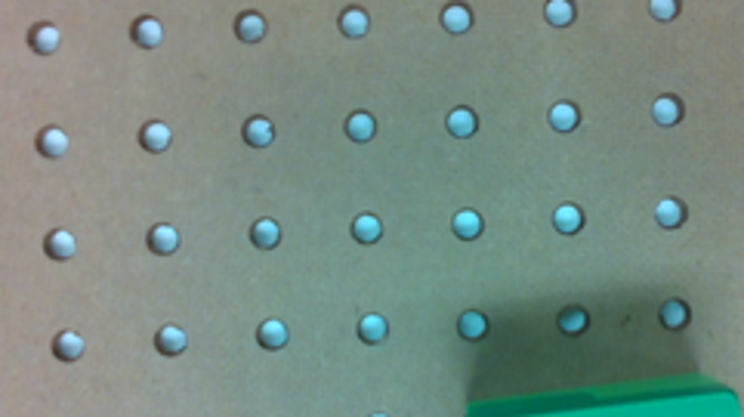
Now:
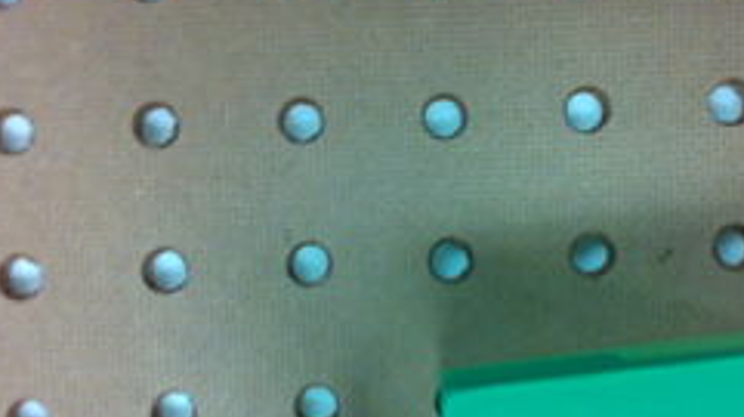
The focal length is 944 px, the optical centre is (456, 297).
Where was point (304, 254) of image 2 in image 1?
[368, 321]
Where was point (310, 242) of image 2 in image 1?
[372, 313]
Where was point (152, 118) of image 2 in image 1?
[262, 228]
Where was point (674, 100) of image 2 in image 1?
[630, 211]
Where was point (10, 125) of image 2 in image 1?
[161, 232]
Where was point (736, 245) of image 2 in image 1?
[676, 312]
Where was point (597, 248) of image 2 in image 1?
[577, 315]
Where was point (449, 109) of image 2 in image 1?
[471, 218]
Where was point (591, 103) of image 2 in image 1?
[571, 213]
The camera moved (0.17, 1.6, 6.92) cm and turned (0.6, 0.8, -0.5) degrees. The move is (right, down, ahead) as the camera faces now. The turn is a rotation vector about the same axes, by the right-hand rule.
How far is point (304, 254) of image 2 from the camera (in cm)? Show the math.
Same point in image 1: (368, 321)
Lens distortion: small
With the camera's turn undone = (368, 321) rotated by (-0.6, -0.8, 0.5) degrees = (354, 330)
Parallax in y = 330 - 254 = 76 px
Pixels from centre = 330 - 297 = 33 px
Depth = (focal length * move down - pixels from centre * move ahead) / parallax = (944 * 1.6 - 33 * 6.92) / 76 = (1510.4 - 228.36) / 76 = 1282.04 / 76 = 16.9 cm
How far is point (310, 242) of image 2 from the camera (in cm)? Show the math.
Same point in image 1: (372, 313)
Lens distortion: small
With the camera's turn undone = (372, 313) rotated by (-0.6, -0.8, 0.5) degrees = (358, 322)
Parallax in y = 322 - 242 = 80 px
Pixels from centre = 322 - 297 = 25 px
Depth = (focal length * move down - pixels from centre * move ahead) / parallax = (944 * 1.6 - 25 * 6.92) / 80 = (1510.4 - 173) / 80 = 1337.4 / 80 = 16.7 cm
